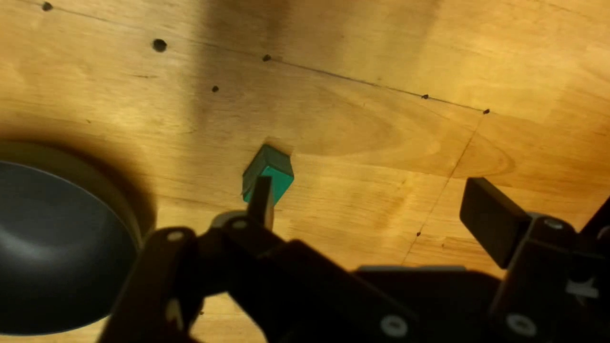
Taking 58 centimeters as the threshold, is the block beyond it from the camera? no
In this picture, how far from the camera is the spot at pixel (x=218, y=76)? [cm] 26.5 centimeters
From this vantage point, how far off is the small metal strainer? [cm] I don't see a small metal strainer.
